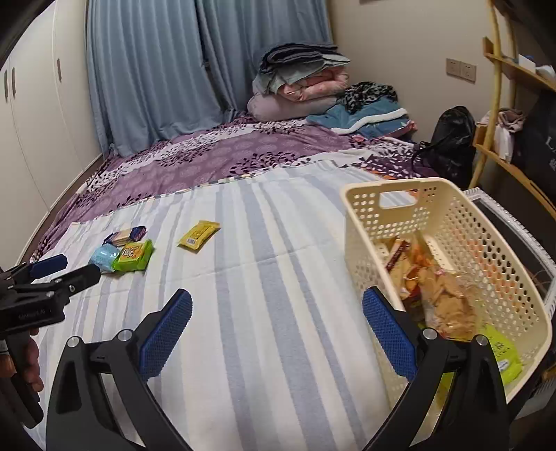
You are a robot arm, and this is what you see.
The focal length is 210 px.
Need the closer of the green snack pack at pixel column 133, row 256 and the cream perforated basket at pixel column 452, row 222 to the camera. cream perforated basket
How far off is the yellow packet at pixel column 199, row 234 from whoever took this picture (cm)? No need to be exact. Just the number. 37
In this image, which is closer: the dark blue cracker pack at pixel column 127, row 235 or pixel column 140, row 127? dark blue cracker pack at pixel column 127, row 235
What margin of depth does pixel column 398, row 86 have over the light blue pack at pixel column 103, row 258 (cm)? No need to be exact. Just the number. 58
between pixel column 330, row 386 and pixel column 360, row 214 which is further from camera pixel column 360, row 214
distance camera pixel column 237, row 298
(in cm) No need to be exact. Just the number. 27
Pixel column 380, row 141 and pixel column 311, row 88: which of them is farther from the lens? pixel column 311, row 88
